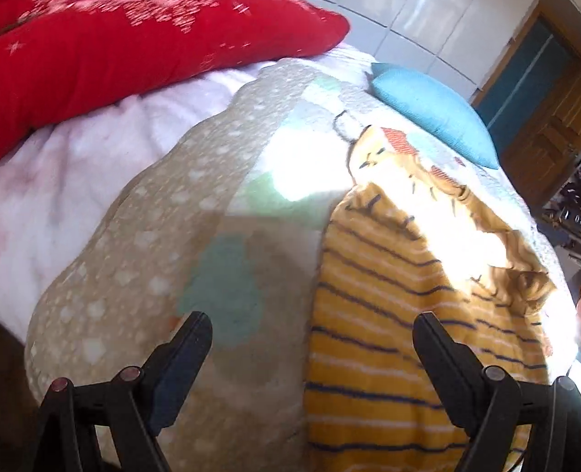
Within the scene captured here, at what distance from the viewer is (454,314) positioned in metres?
0.225

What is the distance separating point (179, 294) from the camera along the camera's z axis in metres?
0.179

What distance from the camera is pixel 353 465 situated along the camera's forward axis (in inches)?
5.60

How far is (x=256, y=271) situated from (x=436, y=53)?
7.351 feet

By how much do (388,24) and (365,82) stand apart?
4.316 ft

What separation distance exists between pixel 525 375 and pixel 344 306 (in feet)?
0.927

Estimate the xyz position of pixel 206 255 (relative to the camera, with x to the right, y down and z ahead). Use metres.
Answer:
(-0.065, 0.015, 0.209)

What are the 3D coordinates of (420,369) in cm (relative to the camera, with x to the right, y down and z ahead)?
(10.5, 11.2, 19.6)

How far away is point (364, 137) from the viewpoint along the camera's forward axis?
1.328 feet

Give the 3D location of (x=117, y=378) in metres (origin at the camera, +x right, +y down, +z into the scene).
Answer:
(-0.053, 0.042, 0.065)

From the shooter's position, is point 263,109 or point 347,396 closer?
point 347,396

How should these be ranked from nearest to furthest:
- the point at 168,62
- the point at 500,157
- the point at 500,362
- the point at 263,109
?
the point at 500,362
the point at 168,62
the point at 263,109
the point at 500,157

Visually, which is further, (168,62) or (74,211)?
(168,62)

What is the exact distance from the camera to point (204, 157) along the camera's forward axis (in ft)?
0.938

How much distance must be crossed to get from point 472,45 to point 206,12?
216.6 cm

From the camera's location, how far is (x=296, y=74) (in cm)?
54.9

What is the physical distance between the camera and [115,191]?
222 mm

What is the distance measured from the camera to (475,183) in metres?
0.553

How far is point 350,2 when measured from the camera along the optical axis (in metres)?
1.490

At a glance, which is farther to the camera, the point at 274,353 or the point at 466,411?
the point at 274,353

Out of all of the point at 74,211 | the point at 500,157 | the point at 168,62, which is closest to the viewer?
the point at 74,211

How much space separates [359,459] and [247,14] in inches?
23.94

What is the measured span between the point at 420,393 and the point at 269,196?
230 millimetres
